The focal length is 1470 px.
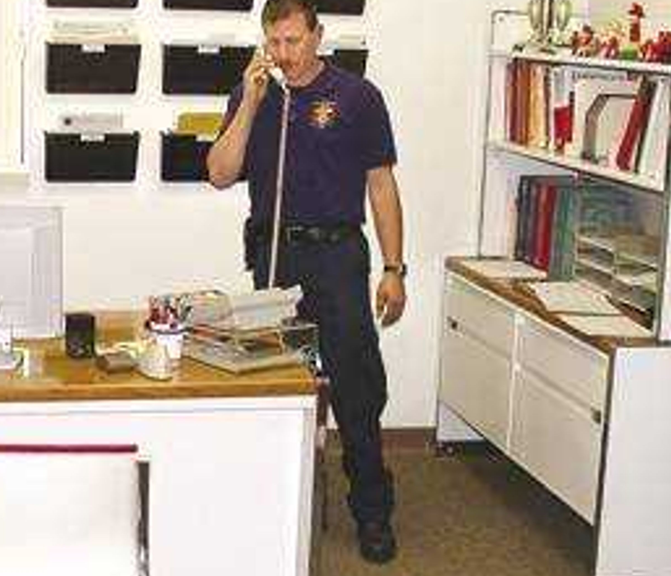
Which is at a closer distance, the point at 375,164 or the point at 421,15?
the point at 375,164

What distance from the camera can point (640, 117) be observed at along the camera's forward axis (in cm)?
445

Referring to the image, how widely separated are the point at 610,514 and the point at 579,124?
138cm

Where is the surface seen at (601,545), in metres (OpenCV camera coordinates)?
(0.78, 0.75, 4.29)

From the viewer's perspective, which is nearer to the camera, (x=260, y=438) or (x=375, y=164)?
(x=260, y=438)

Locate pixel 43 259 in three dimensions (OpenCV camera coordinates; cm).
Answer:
(-73, -7, 364)

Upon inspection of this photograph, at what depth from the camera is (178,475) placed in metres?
3.73

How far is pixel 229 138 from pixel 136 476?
1948 millimetres

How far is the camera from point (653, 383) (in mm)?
4221

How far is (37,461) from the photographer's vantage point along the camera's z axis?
106 inches

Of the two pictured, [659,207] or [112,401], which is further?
[659,207]

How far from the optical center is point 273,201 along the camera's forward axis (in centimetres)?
458

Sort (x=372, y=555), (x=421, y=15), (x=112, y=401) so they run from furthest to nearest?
(x=421, y=15) > (x=372, y=555) > (x=112, y=401)

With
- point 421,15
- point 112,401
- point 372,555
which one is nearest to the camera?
point 112,401

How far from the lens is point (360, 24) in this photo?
5453 millimetres

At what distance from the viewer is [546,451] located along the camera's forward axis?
4729 millimetres

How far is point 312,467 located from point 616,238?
1.51 m

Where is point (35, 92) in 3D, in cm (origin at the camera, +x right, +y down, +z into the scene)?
(-106, -69, 520)

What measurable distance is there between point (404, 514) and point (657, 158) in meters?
1.51

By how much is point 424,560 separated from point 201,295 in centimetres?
126

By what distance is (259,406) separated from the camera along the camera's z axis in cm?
369

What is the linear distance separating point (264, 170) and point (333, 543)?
47.7 inches

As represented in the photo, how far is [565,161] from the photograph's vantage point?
16.1 ft
